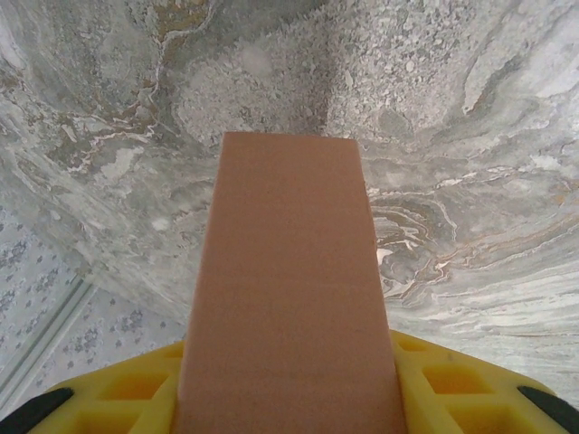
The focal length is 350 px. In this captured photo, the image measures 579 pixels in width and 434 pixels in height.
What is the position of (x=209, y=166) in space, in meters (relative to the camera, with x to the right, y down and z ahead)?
(-0.045, -0.028, 0.195)

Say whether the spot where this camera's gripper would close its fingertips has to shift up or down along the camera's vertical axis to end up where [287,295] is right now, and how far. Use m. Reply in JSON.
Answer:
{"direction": "up", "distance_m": 0.019}

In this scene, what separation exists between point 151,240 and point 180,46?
23.5 cm

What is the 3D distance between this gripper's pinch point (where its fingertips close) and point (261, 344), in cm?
2.7

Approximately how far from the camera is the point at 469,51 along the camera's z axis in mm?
99

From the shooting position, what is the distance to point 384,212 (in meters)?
0.172

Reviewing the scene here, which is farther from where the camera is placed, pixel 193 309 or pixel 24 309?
pixel 24 309

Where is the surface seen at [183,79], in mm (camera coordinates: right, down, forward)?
(-45, -59, 149)

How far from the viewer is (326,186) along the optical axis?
9.1cm

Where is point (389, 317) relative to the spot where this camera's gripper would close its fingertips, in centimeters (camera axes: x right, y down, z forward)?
(7.6, 4.3, 18.3)

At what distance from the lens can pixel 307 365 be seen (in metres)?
0.067

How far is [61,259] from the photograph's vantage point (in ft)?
2.115

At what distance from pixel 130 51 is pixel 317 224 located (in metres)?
0.120

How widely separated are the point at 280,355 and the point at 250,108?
109 mm

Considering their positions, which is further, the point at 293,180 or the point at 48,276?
the point at 48,276

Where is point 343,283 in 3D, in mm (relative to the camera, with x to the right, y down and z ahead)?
(11, 14, 77)

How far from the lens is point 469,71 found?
103 millimetres

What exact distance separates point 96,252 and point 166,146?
12.99 inches

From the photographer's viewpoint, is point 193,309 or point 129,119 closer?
point 193,309

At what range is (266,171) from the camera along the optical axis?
92 millimetres

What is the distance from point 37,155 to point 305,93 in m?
0.244

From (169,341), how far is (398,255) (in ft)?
2.051

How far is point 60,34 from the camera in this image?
0.504 ft

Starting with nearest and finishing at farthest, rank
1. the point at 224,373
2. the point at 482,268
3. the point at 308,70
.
1. the point at 224,373
2. the point at 308,70
3. the point at 482,268

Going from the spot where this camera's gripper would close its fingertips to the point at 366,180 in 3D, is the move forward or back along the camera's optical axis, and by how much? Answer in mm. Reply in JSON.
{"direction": "forward", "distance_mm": 64}

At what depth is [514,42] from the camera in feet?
0.305

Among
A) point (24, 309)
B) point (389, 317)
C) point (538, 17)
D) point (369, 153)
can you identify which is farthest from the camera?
point (24, 309)
